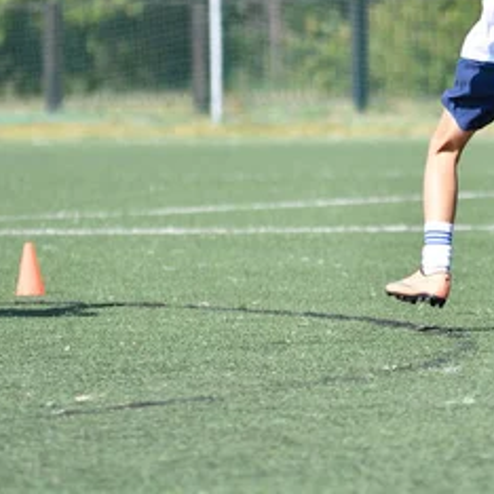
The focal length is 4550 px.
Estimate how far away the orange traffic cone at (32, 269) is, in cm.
1784.4
